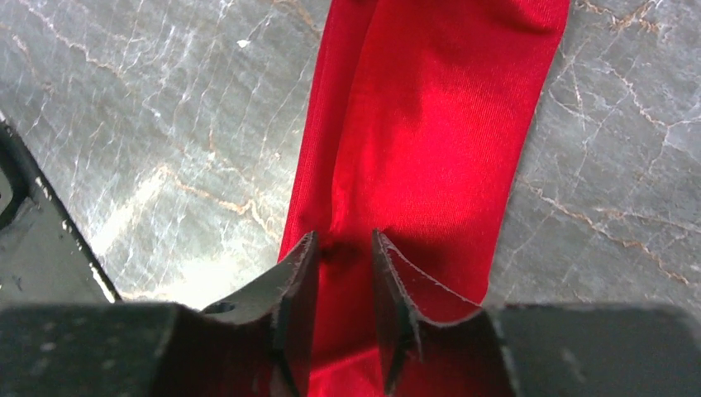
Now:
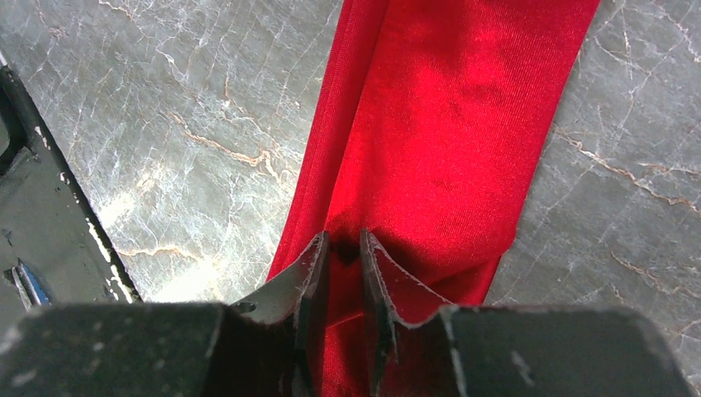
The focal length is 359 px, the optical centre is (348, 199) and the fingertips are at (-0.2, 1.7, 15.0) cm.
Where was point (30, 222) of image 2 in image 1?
[38, 268]
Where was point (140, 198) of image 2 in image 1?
[138, 244]
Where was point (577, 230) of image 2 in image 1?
[542, 271]
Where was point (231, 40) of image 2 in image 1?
[212, 95]
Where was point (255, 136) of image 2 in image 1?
[240, 186]
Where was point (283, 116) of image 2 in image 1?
[264, 167]
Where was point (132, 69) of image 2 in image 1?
[122, 122]
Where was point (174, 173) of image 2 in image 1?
[167, 220]
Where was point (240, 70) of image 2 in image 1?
[222, 124]
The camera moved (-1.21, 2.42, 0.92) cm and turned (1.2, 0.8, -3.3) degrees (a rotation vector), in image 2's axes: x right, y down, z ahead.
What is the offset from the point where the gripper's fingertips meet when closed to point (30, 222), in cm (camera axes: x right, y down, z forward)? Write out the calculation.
Same point in image 1: (38, 268)
Lens distortion: small
With the camera's turn undone = (38, 268) rotated by (-1.2, -0.8, 3.3) degrees = (24, 258)
Disparity in y = 258 - 222 = 36 px
Pixels from centre = 258 - 199 = 59 px
Depth = (focal length × move down - pixels from centre × move ahead) / disparity = (359 × 2.42 - 59 × 0.92) / 36 = (868.78 - 54.28) / 36 = 814.5 / 36 = 22.6 cm
Right of the camera ≈ -20.3 cm
Down from the camera ≈ 1.4 cm
From the fingertips = (right, down, depth) - fingertips = (-20.3, 1.4, 22.6) - (-0.2, 1.7, 15.0) = (-20.1, -0.3, 7.6) cm
Between the fingers? no
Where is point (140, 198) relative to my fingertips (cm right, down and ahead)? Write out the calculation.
Same point in image 1: (138, 244)
Lens distortion: small
With the camera's turn undone = (138, 244) rotated by (-1.2, -0.8, 3.3) degrees = (128, 240)
Disparity in y = 240 - 198 = 42 px
Pixels from centre = 240 - 199 = 41 px
Depth = (focal length × move down - pixels from centre × move ahead) / disparity = (359 × 2.42 - 41 × 0.92) / 42 = (868.78 - 37.72) / 42 = 831.06 / 42 = 19.8 cm
Right of the camera = (x - centre x) × depth / focal length = (140 - 348) × 19.8 / 359 = -11.5 cm
Down from the camera = (y - centre y) × depth / focal length = (198 - 199) × 19.8 / 359 = -0.1 cm
From the fingertips = (right, down, depth) - fingertips = (-11.5, -0.1, 19.8) - (-0.2, 1.7, 15.0) = (-11.3, -1.8, 4.8) cm
Between the fingers? no
